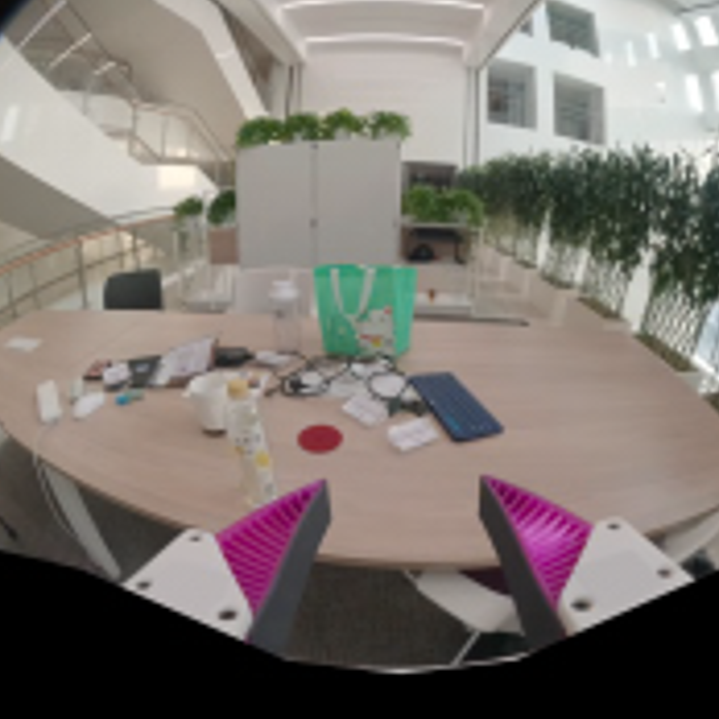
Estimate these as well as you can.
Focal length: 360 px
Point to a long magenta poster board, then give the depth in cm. This image doesn't seem to have a long magenta poster board in it.
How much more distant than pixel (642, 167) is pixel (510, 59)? approx. 281 centimetres
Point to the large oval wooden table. (559, 415)
